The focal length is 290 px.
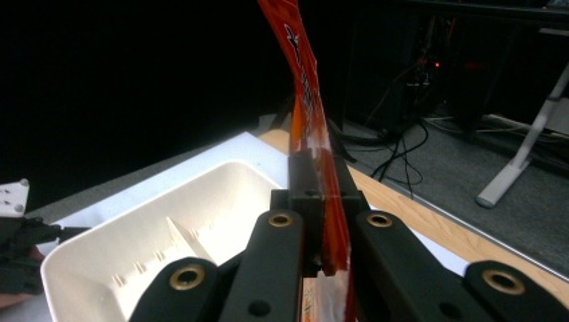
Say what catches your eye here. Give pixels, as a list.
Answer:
- thin orange strip [306,74]

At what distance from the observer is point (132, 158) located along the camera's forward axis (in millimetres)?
1270

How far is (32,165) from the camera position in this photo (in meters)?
1.042

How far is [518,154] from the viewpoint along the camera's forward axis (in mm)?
1426

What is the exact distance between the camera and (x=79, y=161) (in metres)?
1.148

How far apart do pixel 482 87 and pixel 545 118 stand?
288mm

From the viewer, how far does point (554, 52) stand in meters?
1.569

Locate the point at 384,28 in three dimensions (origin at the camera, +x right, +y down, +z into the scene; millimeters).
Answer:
(493, -647, 1412)

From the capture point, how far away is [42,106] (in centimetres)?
96.5

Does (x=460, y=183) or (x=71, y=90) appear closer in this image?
(x=71, y=90)

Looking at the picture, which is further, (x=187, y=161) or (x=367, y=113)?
(x=367, y=113)

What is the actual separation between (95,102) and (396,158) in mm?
1455

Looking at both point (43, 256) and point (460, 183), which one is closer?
point (43, 256)

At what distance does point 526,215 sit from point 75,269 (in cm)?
161.7

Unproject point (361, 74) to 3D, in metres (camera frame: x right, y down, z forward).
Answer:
(0.435, -0.484, 1.616)

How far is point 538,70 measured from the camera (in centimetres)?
166.1

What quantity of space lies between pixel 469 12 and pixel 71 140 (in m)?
1.412

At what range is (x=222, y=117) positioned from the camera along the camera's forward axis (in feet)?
4.651
